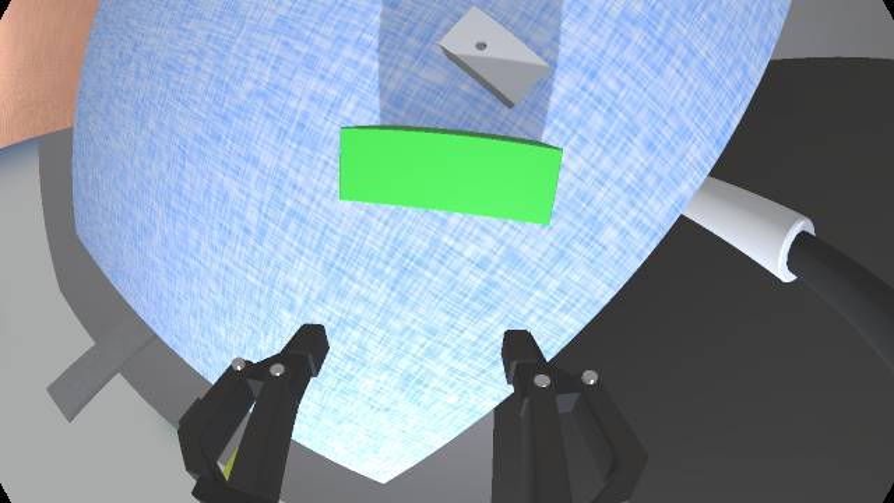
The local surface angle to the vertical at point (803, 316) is 0 degrees.
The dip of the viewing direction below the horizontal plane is 66 degrees.
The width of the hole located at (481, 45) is 0.3 inches.
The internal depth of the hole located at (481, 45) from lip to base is 0.5 inches.
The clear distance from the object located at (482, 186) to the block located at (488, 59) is 0.9 inches.
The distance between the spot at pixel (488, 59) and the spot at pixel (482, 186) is 3.5 inches.
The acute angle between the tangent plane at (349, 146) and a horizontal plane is 0 degrees.
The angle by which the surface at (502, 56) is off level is 0 degrees.
